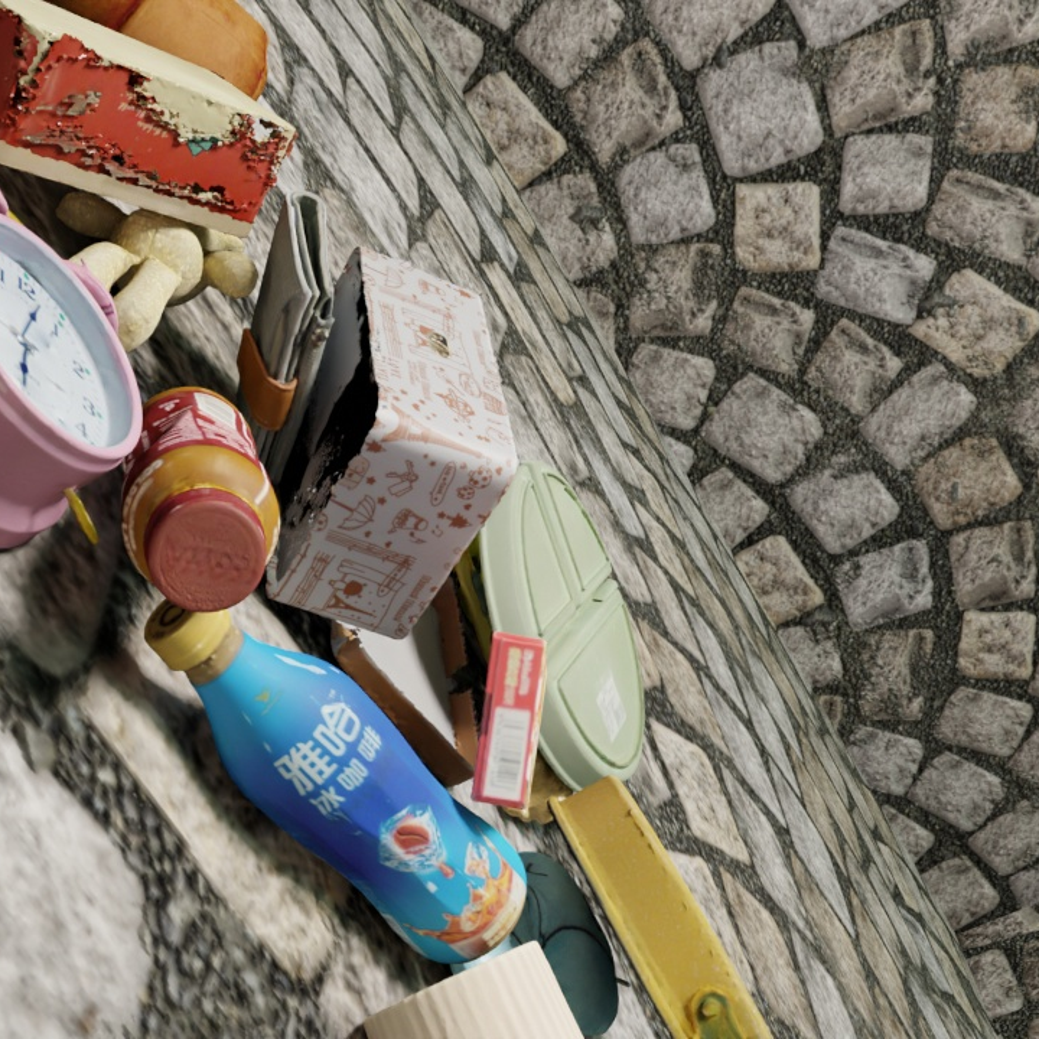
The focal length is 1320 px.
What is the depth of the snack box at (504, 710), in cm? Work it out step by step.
Edge pixels: (521, 635), (499, 807)
Real size ~ 8.4 cm
Apparent size = sqrt((521 - 499)**2 + (807 - 635)**2) = 173 px
Depth = focal length * real size / apparent size = 1320 * 8.4 / 173 = 64.1 cm
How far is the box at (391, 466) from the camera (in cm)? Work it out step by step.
Edge pixels: (466, 288), (330, 619)
Real size ~ 19.8 cm
Apparent size = sqrt((466 - 330)**2 + (619 - 288)**2) = 358 px
Depth = focal length * real size / apparent size = 1320 * 19.8 / 358 = 73.0 cm
